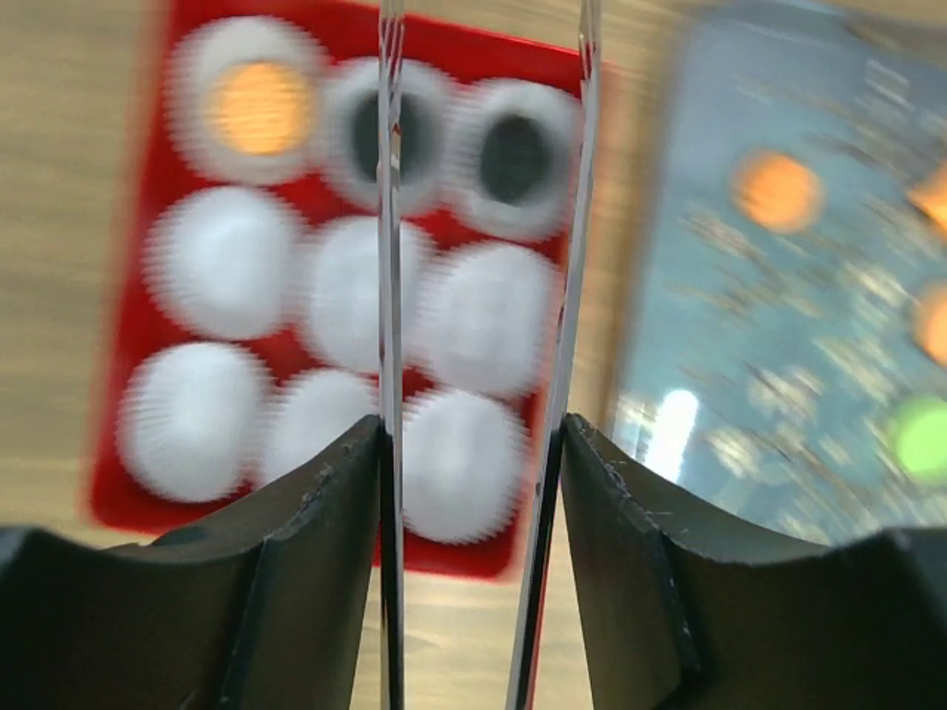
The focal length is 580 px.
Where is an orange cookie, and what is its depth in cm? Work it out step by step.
Location: (777, 191)
Edge pixels: (737, 172), (819, 213)
Apparent span = √((819 - 737)² + (213 - 172)²) = 92 px
True span ≈ 5.4 cm
Depth = focal length · true span / apparent span = 580 · 5.4 / 92 = 34.0 cm
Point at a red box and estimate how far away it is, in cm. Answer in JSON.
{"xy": [471, 55], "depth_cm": 28.3}
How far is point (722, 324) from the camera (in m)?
0.328
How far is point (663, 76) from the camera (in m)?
0.320
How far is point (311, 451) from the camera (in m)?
0.300
